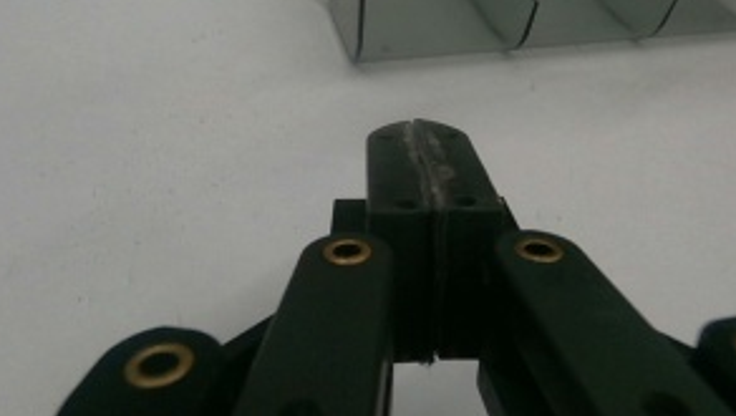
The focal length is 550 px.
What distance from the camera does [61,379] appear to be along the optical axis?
0.121 m

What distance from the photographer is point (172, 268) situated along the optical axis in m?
0.140

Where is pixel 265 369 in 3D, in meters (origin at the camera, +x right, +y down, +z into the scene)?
(-0.011, 0.017, 0.058)

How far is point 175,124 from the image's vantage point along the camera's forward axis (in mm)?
174

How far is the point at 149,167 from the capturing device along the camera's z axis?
0.162 metres

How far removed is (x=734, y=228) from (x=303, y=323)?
0.502 feet

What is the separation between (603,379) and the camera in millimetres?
54

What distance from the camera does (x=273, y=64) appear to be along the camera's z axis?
197 mm

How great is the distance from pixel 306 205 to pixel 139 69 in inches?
3.30

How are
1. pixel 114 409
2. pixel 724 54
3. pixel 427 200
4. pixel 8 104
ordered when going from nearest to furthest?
pixel 114 409 < pixel 427 200 < pixel 8 104 < pixel 724 54

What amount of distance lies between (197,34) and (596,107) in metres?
0.149

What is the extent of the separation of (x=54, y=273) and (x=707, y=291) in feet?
0.560

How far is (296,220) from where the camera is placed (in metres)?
0.152

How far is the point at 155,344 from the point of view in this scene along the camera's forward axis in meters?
0.065

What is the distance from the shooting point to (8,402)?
4.63 inches

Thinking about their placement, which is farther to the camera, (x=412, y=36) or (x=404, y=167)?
(x=412, y=36)

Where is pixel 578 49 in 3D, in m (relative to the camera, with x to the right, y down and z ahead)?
(0.084, -0.064, 0.216)

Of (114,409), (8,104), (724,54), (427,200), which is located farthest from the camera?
(724,54)

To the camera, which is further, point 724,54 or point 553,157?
point 724,54

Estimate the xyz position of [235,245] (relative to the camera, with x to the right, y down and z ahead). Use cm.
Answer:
(-3.5, 1.0, 14.6)

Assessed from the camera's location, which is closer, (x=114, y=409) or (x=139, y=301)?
(x=114, y=409)

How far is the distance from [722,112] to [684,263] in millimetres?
79

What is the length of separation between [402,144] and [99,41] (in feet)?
0.482
